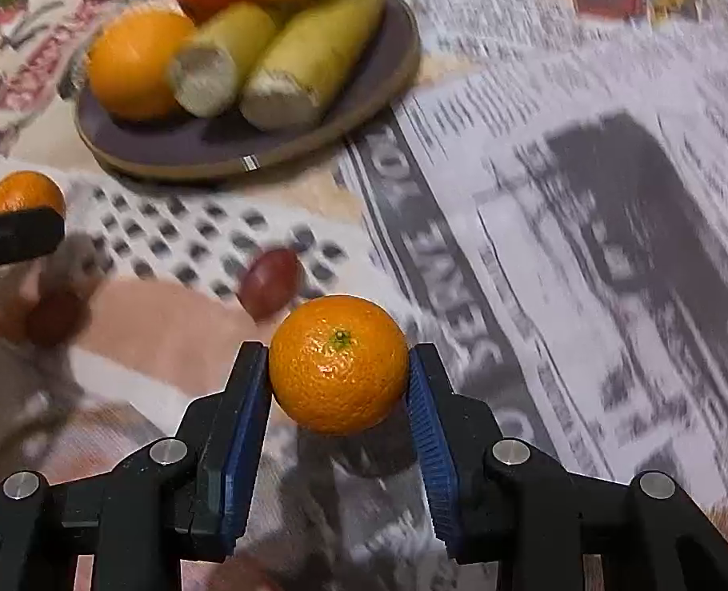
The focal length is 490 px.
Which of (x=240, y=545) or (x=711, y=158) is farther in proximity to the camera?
(x=711, y=158)

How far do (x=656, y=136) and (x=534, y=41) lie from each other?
8.7 cm

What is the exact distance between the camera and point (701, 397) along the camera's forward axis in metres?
0.142

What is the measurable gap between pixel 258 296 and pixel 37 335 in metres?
0.093

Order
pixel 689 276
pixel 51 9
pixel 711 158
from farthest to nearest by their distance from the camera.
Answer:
pixel 51 9, pixel 711 158, pixel 689 276

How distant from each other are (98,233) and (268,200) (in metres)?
0.081

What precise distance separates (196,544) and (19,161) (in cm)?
27.0

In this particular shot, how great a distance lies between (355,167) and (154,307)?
101 mm

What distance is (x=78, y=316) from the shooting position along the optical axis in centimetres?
17.3

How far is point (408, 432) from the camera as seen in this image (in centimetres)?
15.5

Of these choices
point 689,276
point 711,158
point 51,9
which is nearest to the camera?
point 689,276

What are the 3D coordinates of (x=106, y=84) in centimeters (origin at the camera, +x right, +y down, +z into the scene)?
(-12.4, -9.9, 19.9)

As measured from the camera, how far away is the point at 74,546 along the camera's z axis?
63 millimetres

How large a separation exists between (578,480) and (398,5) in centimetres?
25.0

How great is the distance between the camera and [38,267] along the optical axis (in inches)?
7.60

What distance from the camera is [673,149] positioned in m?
0.192

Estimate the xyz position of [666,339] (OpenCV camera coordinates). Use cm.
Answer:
(11.0, 1.9, 15.5)

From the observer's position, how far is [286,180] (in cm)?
20.4

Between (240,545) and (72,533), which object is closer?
(72,533)

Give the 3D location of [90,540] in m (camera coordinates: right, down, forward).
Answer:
(-0.043, 0.041, 0.064)

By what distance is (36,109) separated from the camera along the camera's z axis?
0.835 ft

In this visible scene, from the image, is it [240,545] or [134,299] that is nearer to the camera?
[240,545]

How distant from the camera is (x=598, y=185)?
0.618 feet
